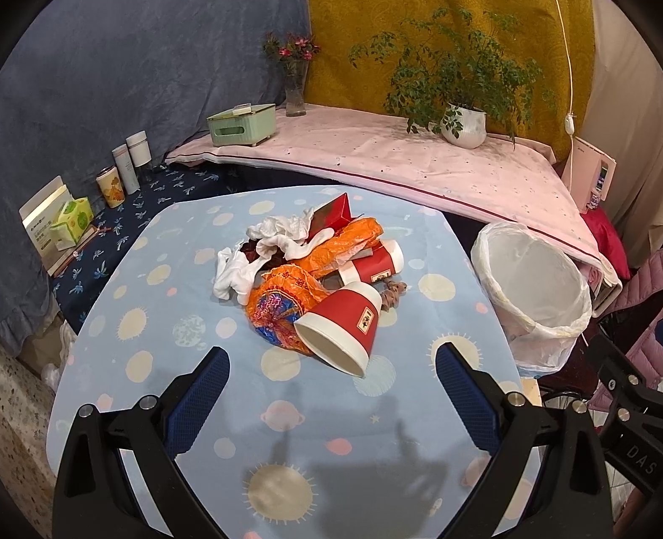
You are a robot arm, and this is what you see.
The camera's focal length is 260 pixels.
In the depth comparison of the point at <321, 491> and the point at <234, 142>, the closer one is the point at <321, 491>.
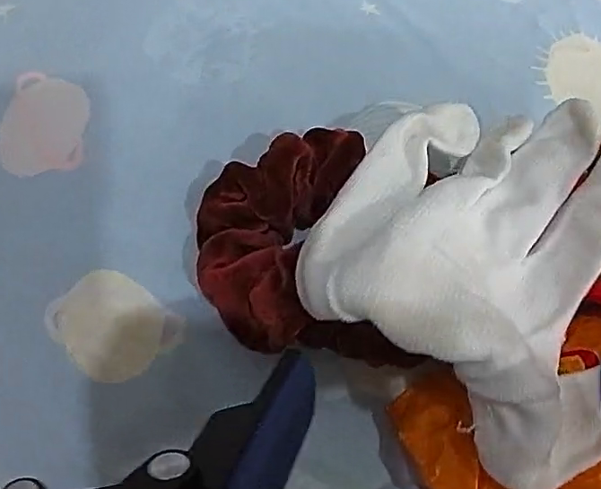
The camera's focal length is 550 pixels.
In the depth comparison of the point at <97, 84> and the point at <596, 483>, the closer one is the point at <596, 483>.
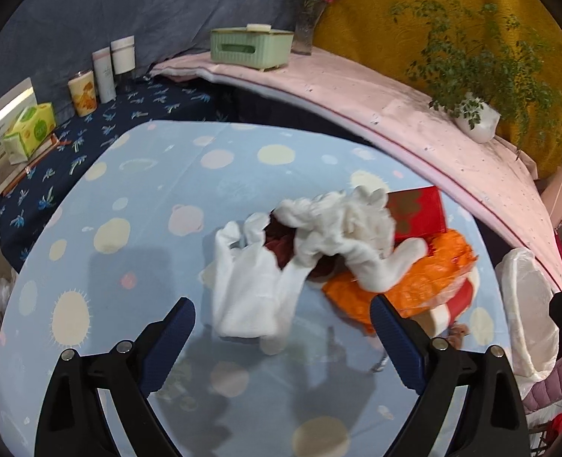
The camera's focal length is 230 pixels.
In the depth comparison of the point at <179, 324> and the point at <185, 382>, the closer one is the point at <179, 324>.
